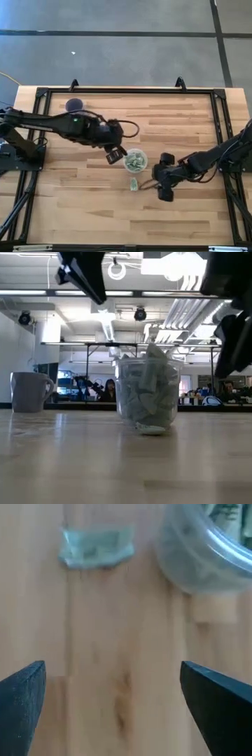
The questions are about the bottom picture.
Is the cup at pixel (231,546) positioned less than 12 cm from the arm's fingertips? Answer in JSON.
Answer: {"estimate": true}
